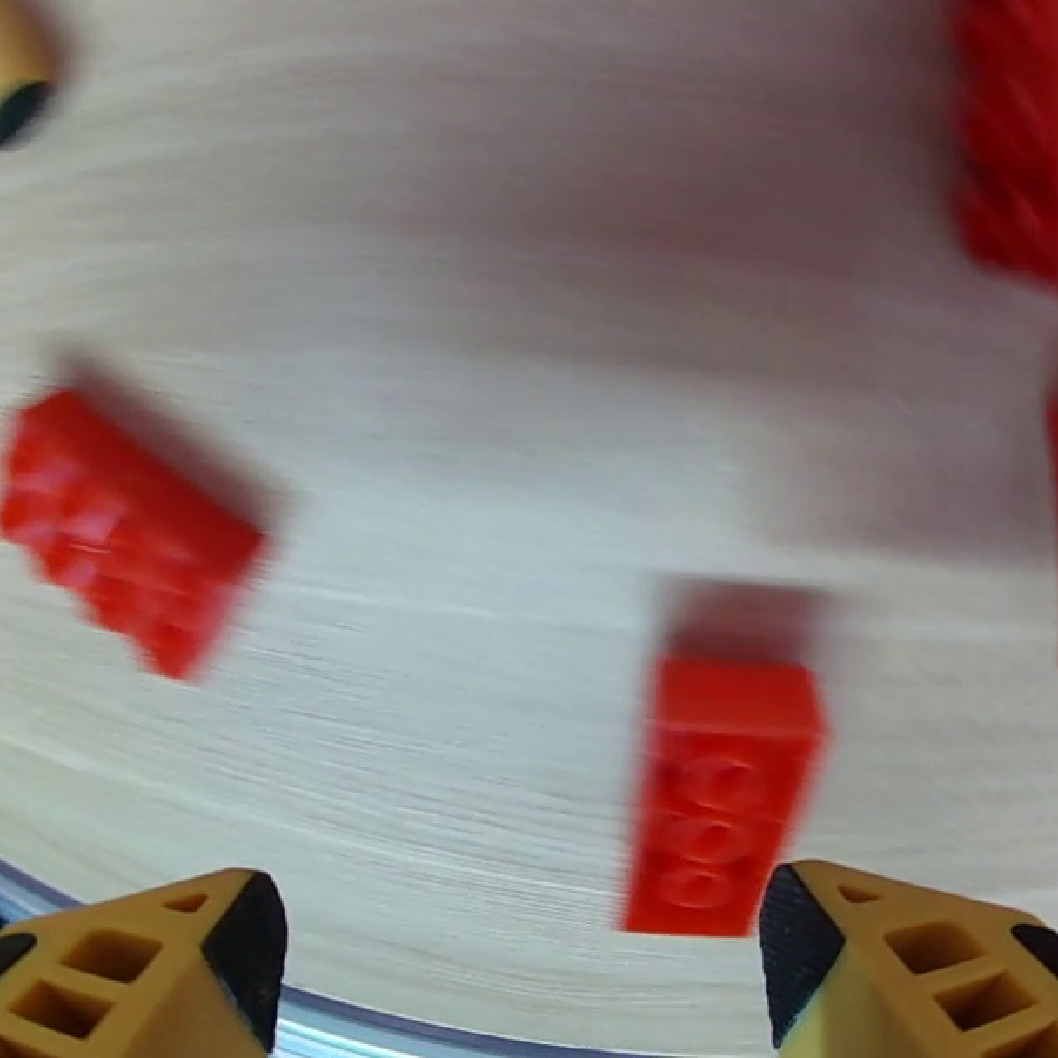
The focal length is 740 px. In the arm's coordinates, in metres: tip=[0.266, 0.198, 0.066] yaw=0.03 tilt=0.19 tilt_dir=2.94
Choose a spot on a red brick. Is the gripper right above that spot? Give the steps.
Red brick: at (716, 792)
Going straight down, the gripper lands at: (580, 670)
Error right in the image ≈ 0.027 m
Error up in the image ≈ -0.010 m
Image right, in the arm's axes = (cos(yaw), sin(yaw)) = (cos(0.03), sin(0.03)) = (1.000, 0.030)
Image up, in the arm's axes = (-sin(yaw), cos(yaw)) = (-0.030, 1.000)
Move = error right * image right + error up * image up = 0.027 * (1.000, 0.030) + (-0.010) * (-0.030, 1.000) = (0.027, -0.009) m
Target = tip + move = (0.266, 0.198) + (0.027, -0.009) = (0.293, 0.189) m
Length of the move = sqrt(0.027^2 + (-0.009)^2) = 0.028 m
Lined up (within 0.02 m)? 0.028 >= 0.02, so no
